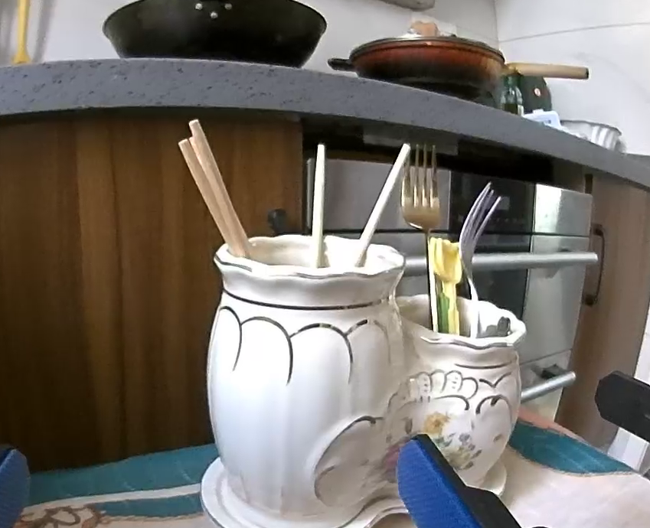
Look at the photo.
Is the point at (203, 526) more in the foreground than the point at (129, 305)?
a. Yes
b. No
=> a. Yes
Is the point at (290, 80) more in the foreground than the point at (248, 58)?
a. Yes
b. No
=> a. Yes
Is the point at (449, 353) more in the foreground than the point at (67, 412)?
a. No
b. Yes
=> b. Yes
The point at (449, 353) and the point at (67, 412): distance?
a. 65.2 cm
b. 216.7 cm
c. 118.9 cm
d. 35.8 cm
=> d. 35.8 cm
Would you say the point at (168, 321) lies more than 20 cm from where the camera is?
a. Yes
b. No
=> a. Yes
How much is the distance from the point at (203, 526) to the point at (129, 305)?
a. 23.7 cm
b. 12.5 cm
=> a. 23.7 cm
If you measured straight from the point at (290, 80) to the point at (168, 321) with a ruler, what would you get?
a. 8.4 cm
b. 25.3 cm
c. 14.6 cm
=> b. 25.3 cm
